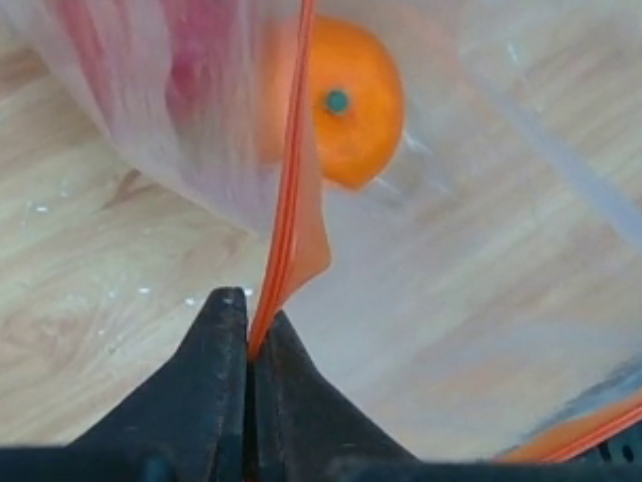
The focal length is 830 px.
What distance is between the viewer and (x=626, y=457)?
0.471 metres

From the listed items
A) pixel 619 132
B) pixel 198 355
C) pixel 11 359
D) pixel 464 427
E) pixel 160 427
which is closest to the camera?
pixel 160 427

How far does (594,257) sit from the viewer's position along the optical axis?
461mm

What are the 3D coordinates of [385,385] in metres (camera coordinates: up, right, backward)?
(-0.069, 0.030, -0.402)

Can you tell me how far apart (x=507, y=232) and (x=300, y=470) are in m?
0.372

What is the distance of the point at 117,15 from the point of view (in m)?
0.332

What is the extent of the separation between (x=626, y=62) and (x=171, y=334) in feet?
0.986

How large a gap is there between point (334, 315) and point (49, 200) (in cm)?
14.0

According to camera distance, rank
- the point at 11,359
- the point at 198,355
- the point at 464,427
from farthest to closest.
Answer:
1. the point at 464,427
2. the point at 11,359
3. the point at 198,355

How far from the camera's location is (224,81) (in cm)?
33.6

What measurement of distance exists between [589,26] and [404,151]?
0.471 feet

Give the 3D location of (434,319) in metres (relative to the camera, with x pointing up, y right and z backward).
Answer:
(-0.038, 0.055, -0.415)

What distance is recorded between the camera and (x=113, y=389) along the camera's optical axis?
0.345m

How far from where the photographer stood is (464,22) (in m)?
0.430

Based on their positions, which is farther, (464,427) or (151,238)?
(464,427)

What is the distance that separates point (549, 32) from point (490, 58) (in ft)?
0.145

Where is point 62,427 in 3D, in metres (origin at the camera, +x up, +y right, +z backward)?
(-0.077, -0.106, -0.335)

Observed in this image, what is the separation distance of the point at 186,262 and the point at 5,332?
3.17 inches

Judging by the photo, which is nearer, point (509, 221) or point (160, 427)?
point (160, 427)

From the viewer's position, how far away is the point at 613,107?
473 mm

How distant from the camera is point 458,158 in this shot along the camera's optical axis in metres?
0.422

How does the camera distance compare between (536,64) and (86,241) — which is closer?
(86,241)

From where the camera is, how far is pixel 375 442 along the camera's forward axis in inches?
3.43
